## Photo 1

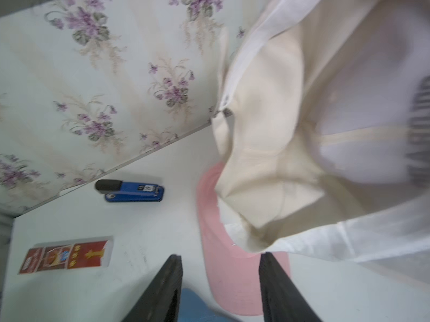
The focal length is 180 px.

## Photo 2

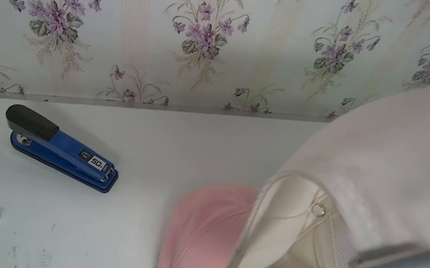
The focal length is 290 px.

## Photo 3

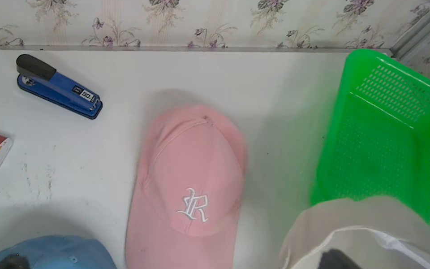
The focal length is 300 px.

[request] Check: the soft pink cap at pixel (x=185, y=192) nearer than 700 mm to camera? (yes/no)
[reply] Yes
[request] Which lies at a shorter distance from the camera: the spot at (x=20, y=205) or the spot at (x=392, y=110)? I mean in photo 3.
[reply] spot at (x=20, y=205)
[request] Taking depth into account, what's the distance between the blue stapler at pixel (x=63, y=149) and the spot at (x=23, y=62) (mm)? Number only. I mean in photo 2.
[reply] 170
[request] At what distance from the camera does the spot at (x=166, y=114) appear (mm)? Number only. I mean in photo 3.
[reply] 463
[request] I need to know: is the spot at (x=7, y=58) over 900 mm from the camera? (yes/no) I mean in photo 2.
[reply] No
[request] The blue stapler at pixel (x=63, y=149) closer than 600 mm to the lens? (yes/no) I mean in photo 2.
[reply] Yes
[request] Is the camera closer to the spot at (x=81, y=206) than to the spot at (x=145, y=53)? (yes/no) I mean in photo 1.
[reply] No
